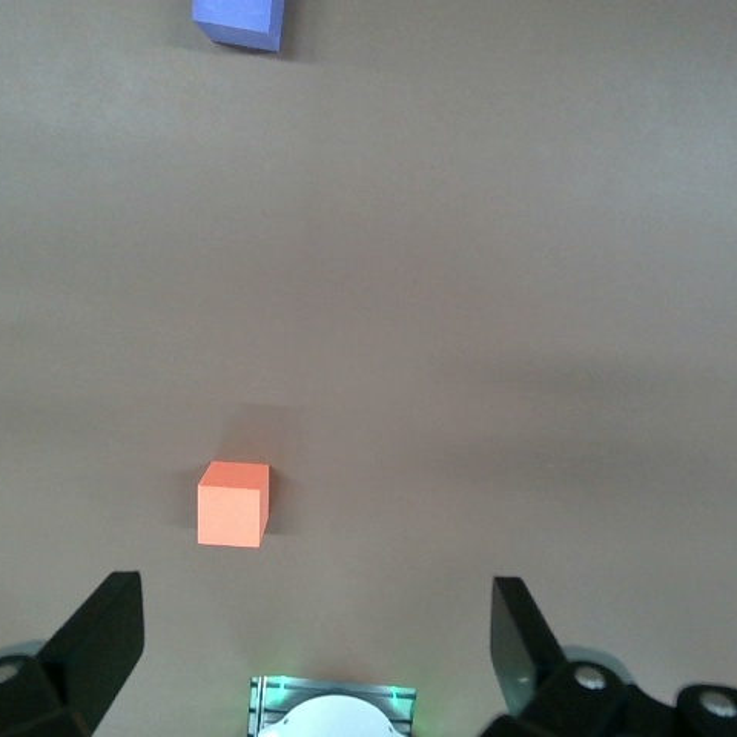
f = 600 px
- Panning which way, left or right, would carry the blue block seen at (251,23) out of view before it ever reaches the centre?
- right
- With y growing downward, would a filter keeping objects whose y is smaller than the y of the orange block seen at (232,490) keep the blue block seen at (251,23)?
- yes
